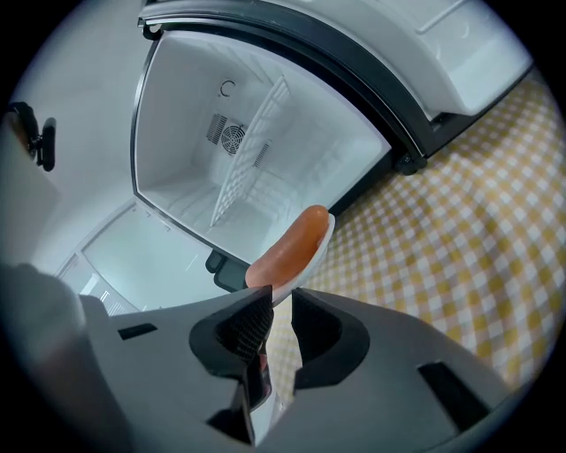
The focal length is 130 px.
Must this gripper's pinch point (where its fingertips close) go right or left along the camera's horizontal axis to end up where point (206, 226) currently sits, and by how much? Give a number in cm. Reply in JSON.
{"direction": "left", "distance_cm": 19.5}

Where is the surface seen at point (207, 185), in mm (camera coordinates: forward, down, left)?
(410, -127, 259)

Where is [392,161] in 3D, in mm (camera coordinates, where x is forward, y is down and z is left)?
(145, -85, -150)

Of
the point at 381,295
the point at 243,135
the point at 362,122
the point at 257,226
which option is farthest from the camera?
the point at 257,226

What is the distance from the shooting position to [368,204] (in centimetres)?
19.8

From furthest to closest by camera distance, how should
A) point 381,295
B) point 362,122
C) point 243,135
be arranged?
point 243,135 > point 362,122 > point 381,295

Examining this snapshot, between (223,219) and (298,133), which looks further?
(223,219)

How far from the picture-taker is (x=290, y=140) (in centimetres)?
33.0

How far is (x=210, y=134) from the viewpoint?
1.102 feet

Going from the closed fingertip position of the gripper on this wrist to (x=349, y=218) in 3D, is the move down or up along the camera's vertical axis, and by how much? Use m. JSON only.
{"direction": "up", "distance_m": 0.062}

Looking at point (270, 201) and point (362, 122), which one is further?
point (270, 201)

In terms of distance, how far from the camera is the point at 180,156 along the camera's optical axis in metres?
0.332

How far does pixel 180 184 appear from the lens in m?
0.347

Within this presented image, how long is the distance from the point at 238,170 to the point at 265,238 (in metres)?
0.221

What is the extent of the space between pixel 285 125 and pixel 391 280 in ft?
1.270

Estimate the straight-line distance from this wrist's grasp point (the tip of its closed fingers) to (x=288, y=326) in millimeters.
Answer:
177

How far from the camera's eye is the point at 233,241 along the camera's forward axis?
0.345 metres

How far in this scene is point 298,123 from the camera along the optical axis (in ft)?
0.982

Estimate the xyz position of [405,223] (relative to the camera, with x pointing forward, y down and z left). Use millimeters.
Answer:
(125, 1, -143)

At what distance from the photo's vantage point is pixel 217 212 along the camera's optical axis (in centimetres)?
30.5

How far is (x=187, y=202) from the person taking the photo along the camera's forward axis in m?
0.330

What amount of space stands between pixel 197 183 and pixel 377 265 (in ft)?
1.656

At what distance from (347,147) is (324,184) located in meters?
0.094

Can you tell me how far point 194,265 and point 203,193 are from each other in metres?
1.248

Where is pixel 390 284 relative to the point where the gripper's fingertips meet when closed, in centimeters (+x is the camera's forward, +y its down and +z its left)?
(0.4, 1.1, -11.9)

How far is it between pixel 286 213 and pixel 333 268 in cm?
22.7

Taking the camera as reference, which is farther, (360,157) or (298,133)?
(298,133)
